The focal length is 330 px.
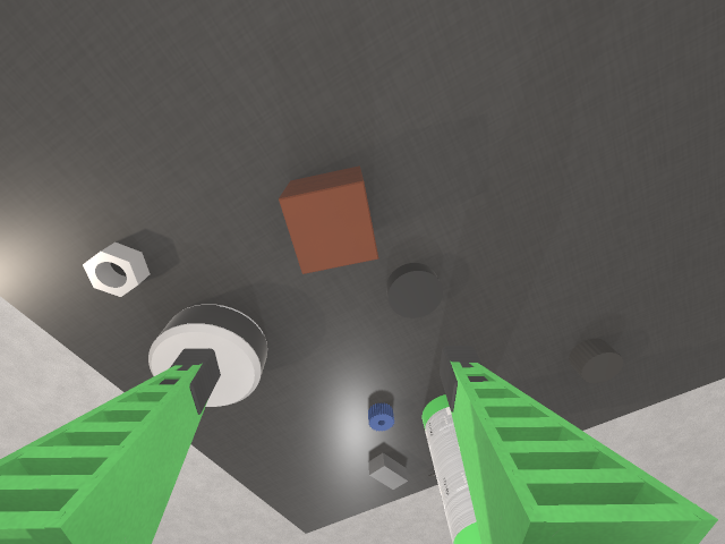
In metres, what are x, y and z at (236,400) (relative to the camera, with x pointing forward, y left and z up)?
(0.276, 0.104, -0.106)

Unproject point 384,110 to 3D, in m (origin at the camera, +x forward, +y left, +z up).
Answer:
(0.215, -0.014, 0.103)

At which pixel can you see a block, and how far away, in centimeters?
(387, 470), 36.1 centimeters

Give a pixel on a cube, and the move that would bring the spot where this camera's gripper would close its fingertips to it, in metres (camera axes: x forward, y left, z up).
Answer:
(329, 220), offset (0.092, 0.009, 0.057)

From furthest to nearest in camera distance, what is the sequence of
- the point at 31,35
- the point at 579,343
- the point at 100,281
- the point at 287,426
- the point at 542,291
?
1. the point at 287,426
2. the point at 579,343
3. the point at 542,291
4. the point at 100,281
5. the point at 31,35

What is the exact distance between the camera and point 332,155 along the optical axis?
0.740ft

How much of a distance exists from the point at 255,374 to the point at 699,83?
36.8 cm

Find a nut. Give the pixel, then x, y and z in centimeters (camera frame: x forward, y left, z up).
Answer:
[110,277], at (24.9, 18.8, -0.4)

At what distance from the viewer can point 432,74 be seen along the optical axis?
0.678 feet

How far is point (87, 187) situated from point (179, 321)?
10.9 cm

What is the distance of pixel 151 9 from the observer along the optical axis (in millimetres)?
186

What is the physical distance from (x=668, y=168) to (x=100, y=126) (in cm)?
38.7

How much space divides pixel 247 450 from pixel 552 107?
16.19 inches

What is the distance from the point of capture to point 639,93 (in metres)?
0.22

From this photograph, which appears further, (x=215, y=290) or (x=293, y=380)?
(x=293, y=380)

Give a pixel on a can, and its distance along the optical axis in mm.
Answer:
[228, 341], 248 mm

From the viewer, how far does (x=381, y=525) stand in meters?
1.61

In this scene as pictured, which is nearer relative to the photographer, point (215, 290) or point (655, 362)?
point (215, 290)

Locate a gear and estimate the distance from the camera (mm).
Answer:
(381, 416), 325 mm

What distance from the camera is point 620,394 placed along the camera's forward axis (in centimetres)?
34.7

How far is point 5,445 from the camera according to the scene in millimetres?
1233

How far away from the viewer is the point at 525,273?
10.83 inches
